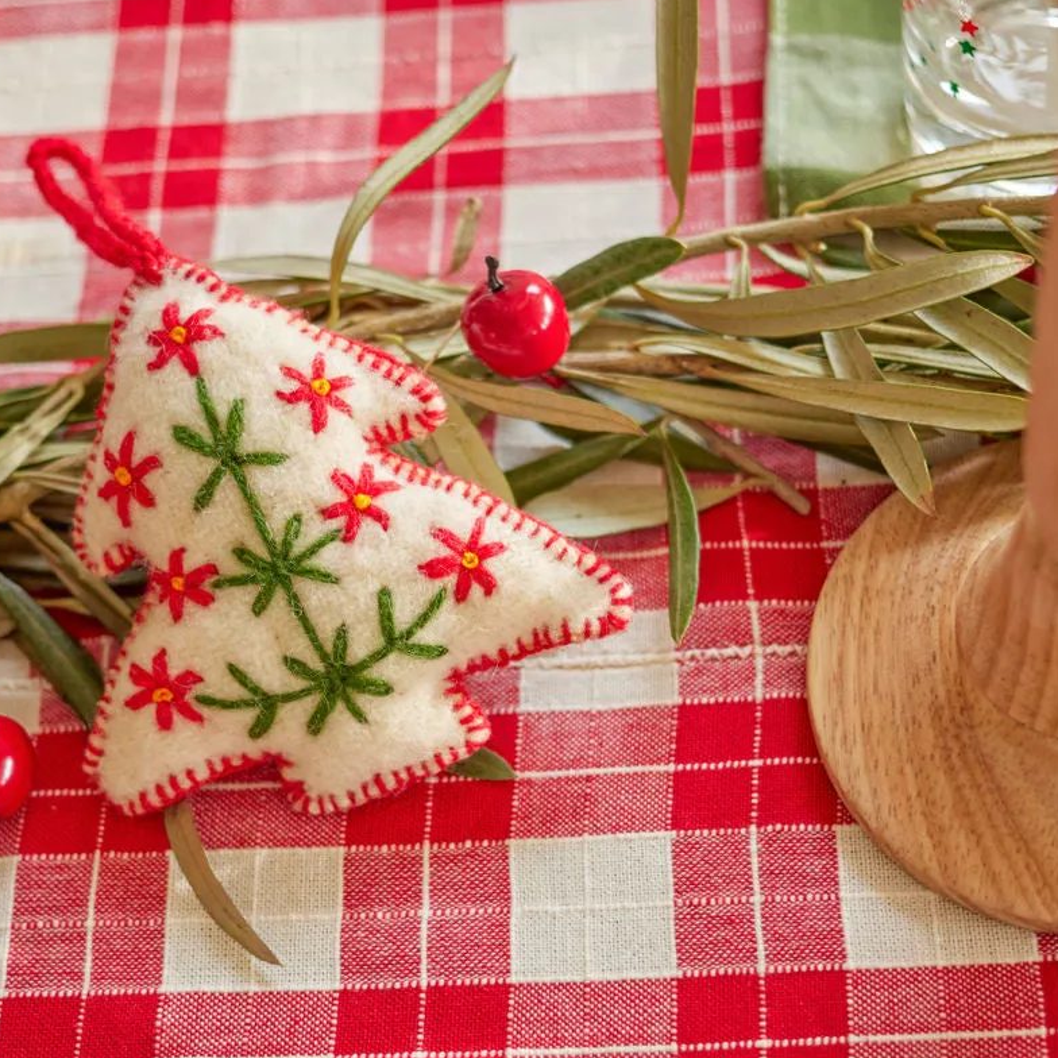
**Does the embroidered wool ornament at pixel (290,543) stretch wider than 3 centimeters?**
yes

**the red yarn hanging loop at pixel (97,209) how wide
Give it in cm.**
Around 0.9 centimeters across.

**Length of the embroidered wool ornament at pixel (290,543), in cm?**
Probably 11.3 centimeters.

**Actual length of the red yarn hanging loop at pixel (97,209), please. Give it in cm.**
It measures roughly 3.0 centimeters.

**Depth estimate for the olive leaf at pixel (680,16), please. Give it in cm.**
Somewhere near 44.5 centimeters.

